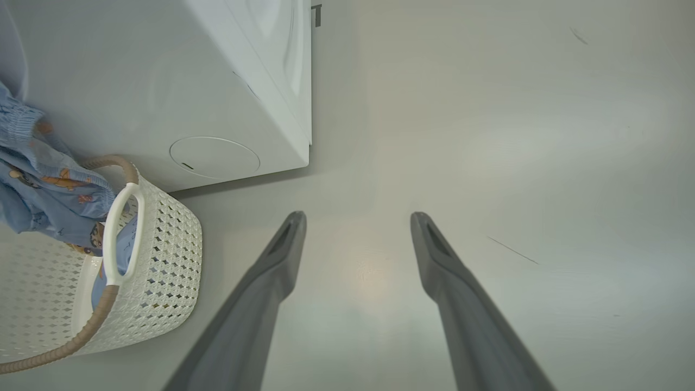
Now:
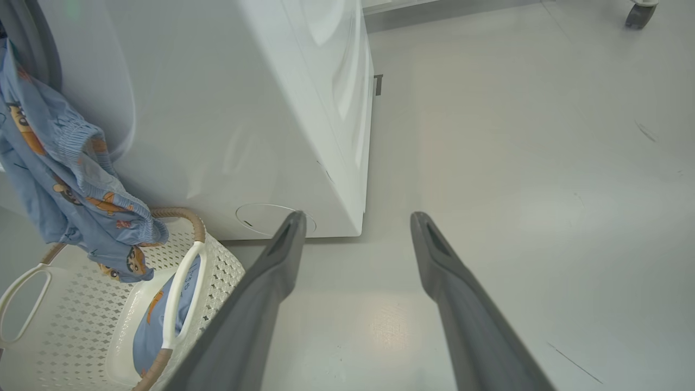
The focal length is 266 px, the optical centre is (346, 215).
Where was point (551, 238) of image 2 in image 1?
[490, 145]
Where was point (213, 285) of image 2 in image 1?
[158, 228]
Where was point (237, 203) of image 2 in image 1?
[167, 141]
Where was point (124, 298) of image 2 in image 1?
[78, 266]
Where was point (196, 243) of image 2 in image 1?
[129, 184]
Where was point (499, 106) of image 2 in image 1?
[440, 24]
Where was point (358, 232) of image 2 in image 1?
[306, 163]
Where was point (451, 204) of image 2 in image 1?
[396, 126]
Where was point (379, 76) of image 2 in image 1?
[317, 6]
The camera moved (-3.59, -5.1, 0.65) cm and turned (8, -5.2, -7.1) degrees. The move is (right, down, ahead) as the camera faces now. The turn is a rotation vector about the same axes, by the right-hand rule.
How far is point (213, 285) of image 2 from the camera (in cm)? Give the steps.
Match in image 1: (158, 228)
Lens distortion: small
Corrected for the turn = (158, 228) rotated by (-8, 5.2, 7.1) degrees = (188, 243)
Parallax in y = 243 − 285 = -42 px
Pixels from centre = 243 − 215 = 28 px
Depth = (focal length × move down − pixels from centre × move ahead) / parallax = (266 × (-5.1) − 28 × 0.65) / (-42) = (-1356.6 − 18.2) / (-42) = -1374.8 / (-42) = 32.7 cm
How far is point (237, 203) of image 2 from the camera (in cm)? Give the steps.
Match in image 1: (167, 141)
Lens distortion: small
Corrected for the turn = (167, 141) rotated by (-8, 5.2, 7.1) degrees = (212, 164)
Parallax in y = 164 − 203 = -39 px
Pixels from centre = 164 − 215 = -51 px
Depth = (focal length × move down − pixels from centre × move ahead) / parallax = (266 × (-5.1) − (-51) × 0.65) / (-39) = (-1356.6 − (-33.15)) / (-39) = -1323.45 / (-39) = 33.9 cm
